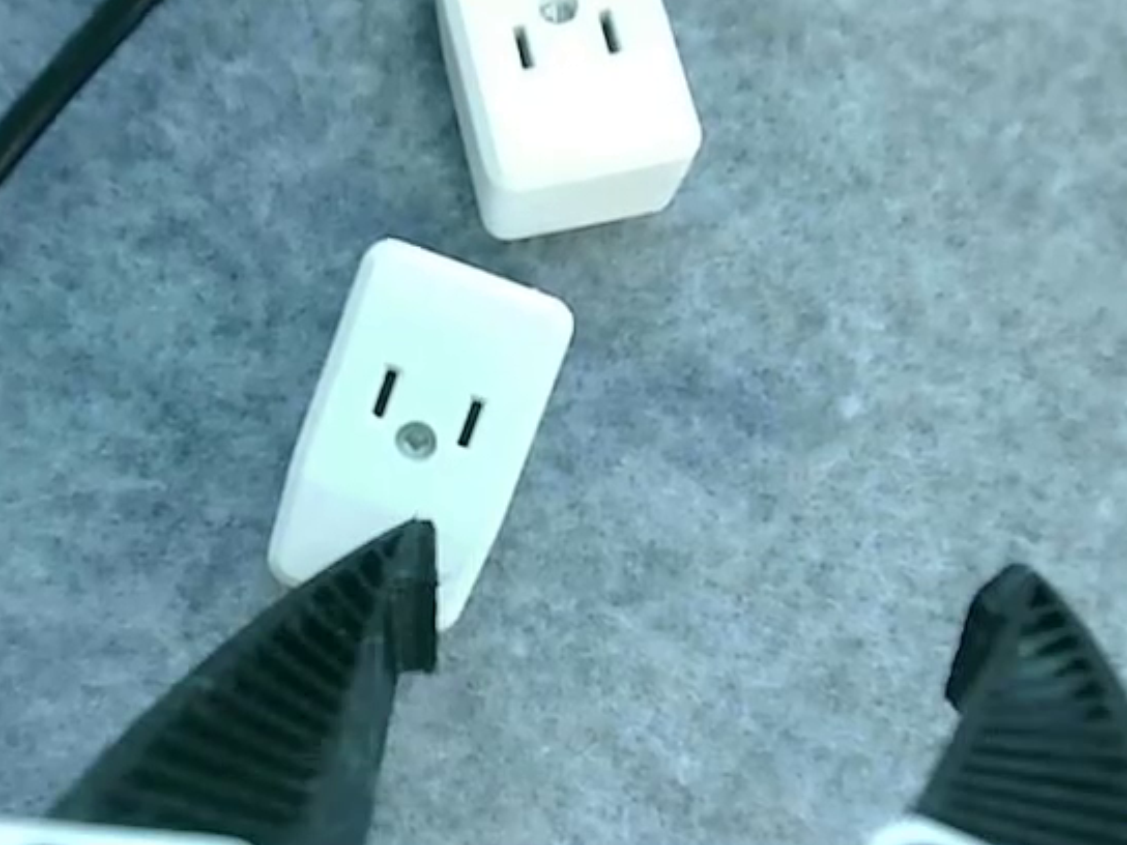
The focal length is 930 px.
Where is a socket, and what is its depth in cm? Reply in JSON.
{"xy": [423, 398], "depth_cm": 13.0}
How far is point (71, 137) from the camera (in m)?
0.149
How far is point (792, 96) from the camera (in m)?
0.161
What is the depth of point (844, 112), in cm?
16.2
